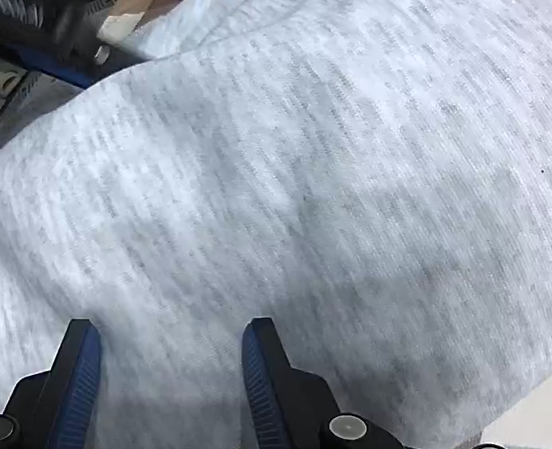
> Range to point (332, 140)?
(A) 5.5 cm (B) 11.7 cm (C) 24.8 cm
B
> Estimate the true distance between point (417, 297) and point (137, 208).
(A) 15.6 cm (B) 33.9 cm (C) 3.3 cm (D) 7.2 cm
D
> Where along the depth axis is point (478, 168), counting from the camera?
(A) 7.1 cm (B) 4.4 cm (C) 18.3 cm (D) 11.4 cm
D
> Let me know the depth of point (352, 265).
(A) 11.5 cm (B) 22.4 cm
A
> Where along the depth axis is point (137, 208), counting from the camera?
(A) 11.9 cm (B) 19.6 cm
A
